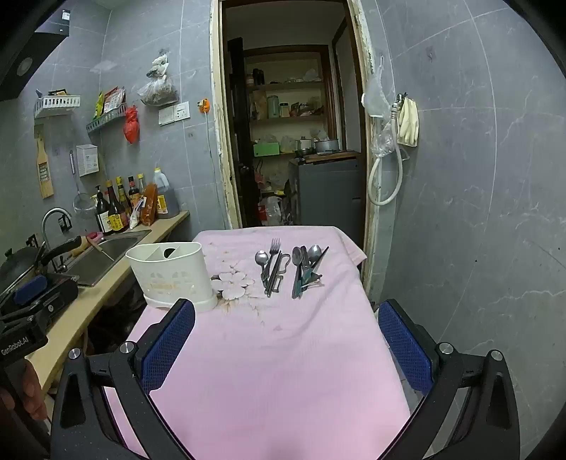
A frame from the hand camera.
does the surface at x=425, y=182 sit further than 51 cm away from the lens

yes

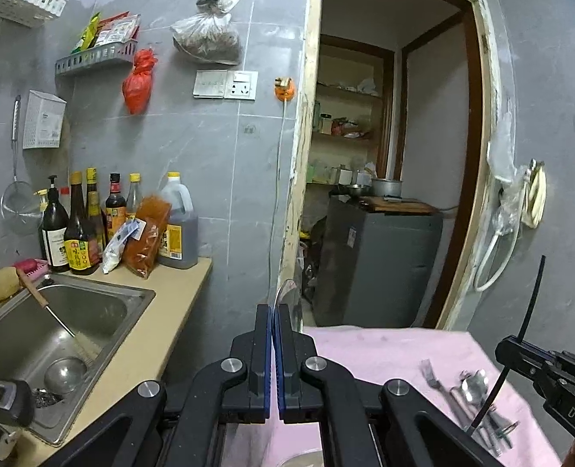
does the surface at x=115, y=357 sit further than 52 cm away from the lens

no

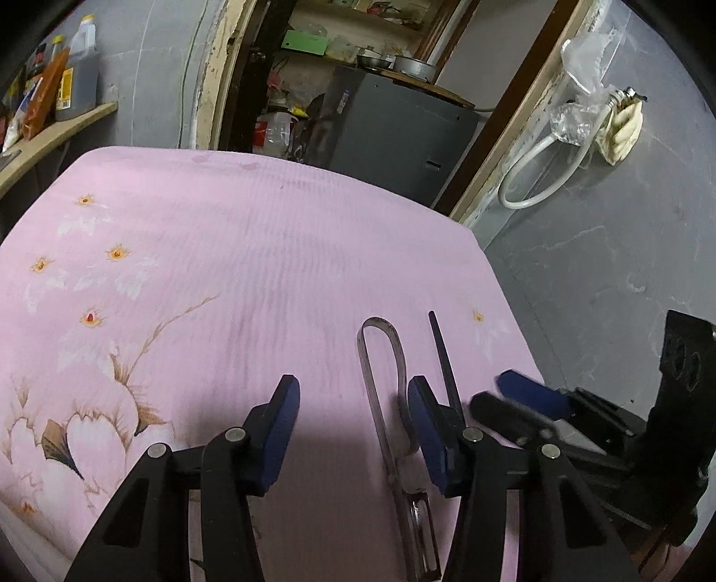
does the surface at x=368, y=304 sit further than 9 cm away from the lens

yes

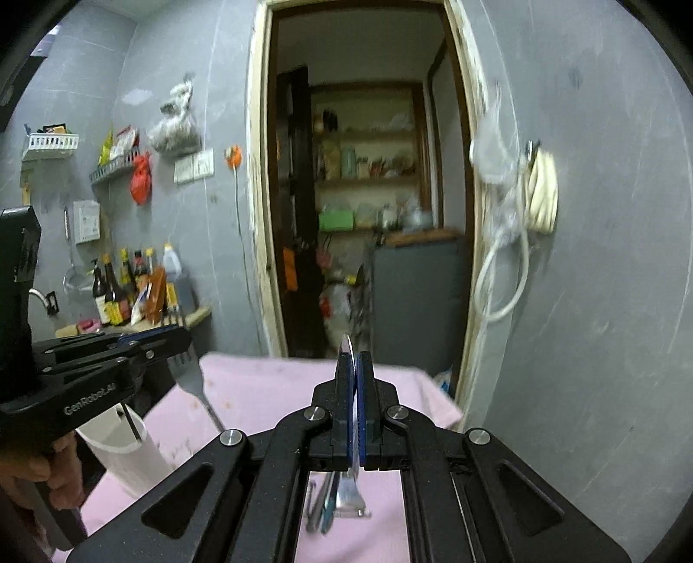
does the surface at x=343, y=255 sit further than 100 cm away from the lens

yes

